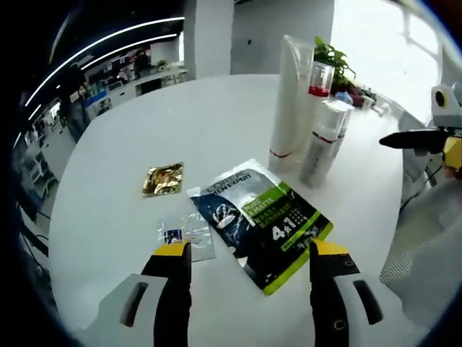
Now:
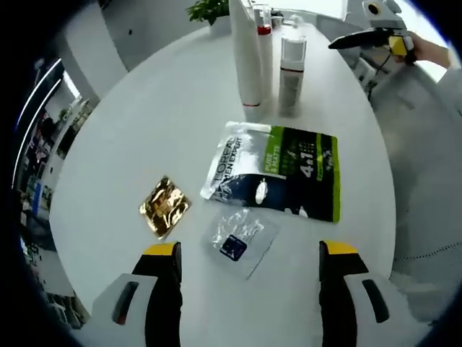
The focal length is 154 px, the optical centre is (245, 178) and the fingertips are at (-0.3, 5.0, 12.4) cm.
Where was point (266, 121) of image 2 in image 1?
[283, 176]
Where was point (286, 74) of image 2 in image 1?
[314, 139]
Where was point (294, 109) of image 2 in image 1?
[311, 178]
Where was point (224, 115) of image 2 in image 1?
[255, 152]
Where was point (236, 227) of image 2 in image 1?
[188, 228]
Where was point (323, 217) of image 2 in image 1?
[258, 281]
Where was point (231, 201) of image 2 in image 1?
[201, 210]
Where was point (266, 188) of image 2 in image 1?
[232, 221]
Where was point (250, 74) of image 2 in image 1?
[283, 124]
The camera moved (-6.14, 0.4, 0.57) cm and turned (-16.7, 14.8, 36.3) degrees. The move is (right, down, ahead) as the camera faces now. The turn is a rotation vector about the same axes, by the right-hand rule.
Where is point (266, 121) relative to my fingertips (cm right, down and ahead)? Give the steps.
In image 1: (283, 176)
Lens distortion: small
With the camera's turn undone = (283, 176) rotated by (16.7, -14.8, -36.3) degrees = (223, 122)
Parallax in x = 223 - 266 = -43 px
Pixels from centre = 223 - 245 = -22 px
Depth = (focal length * move right - pixels from centre * move ahead) / parallax = (154 * (-6.14) - (-22) * 0.57) / (-43) = (-945.56 - (-12.54)) / (-43) = -933.02 / (-43) = 21.7 cm
Right of the camera ≈ 3.1 cm
Down from the camera ≈ -8.6 cm
Offset = (right, down, depth) - fingertips = (3.1, -8.6, 21.7) - (-0.3, 5.0, 12.4) = (3.4, -13.6, 9.3) cm
If I closed now, would that point be between the fingertips? no
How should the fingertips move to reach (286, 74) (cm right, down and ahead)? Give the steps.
In image 1: (314, 139)
Lens distortion: too large to triangulate
Depth ≈ 14.1 cm
Right of the camera ≈ 4.7 cm
Down from the camera ≈ -11.9 cm
Offset = (right, down, depth) - fingertips = (4.7, -11.9, 14.1) - (-0.3, 5.0, 12.4) = (5.0, -16.9, 1.7) cm
If I closed now, would that point be between the fingertips? no
